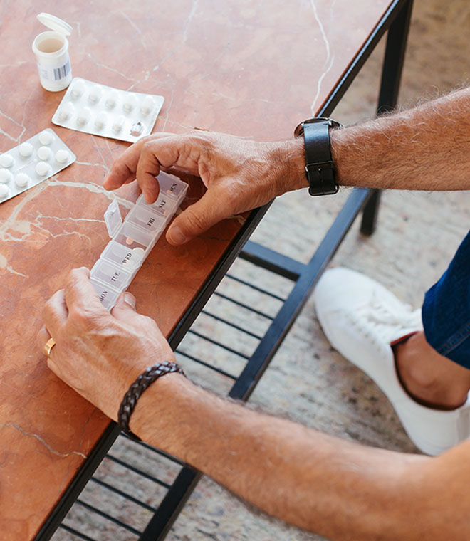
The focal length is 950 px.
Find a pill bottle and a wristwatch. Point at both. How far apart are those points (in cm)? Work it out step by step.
Pill bottle: at (53, 53), depth ≈ 84.4 cm
Wristwatch: at (318, 154), depth ≈ 85.6 cm
Offset in the image plane ≈ 25.2 cm
Depth offset = 85.6 − 84.4 = 1.2 cm
Straight-line distance = √(offset in the image plane² + depth offset²) = √(25.2² + 1.2²) = 25.2 cm
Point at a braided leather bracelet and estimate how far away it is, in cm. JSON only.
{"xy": [139, 390], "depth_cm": 73.6}
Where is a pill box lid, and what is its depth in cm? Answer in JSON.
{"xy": [112, 218], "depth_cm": 80.8}
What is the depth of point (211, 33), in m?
0.925
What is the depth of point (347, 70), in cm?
90.4
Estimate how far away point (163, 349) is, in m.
0.755
